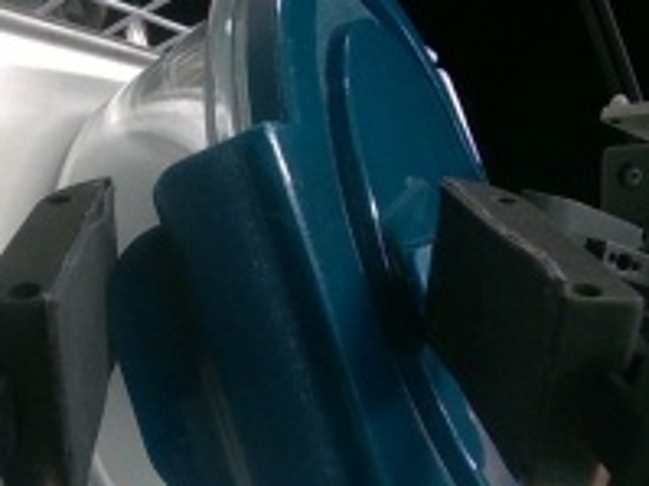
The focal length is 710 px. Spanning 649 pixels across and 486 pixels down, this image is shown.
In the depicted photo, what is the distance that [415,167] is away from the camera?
0.134 m

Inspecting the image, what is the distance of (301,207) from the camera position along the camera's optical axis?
2.99 inches

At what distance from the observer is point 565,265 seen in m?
0.080

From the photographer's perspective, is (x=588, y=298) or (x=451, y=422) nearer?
(x=588, y=298)

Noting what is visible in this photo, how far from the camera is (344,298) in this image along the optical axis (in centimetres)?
7.8

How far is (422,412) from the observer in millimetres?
93

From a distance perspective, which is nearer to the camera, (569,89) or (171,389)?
(171,389)

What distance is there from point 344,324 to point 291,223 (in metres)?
0.012

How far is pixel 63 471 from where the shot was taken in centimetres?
7.5

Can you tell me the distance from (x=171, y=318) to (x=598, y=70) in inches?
48.00

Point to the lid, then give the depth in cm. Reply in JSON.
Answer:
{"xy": [370, 190], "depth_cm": 9.8}

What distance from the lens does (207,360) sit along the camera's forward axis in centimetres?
8.0

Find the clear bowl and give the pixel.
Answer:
(148, 171)

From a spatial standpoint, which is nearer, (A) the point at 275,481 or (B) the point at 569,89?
(A) the point at 275,481

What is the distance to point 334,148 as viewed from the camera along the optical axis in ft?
0.323

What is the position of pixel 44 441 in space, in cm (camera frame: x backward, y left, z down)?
(-7.4, 3.1, 2.2)

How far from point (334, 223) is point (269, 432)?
2.5cm

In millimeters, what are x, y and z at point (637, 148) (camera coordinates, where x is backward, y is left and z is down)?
(-267, -109, -33)
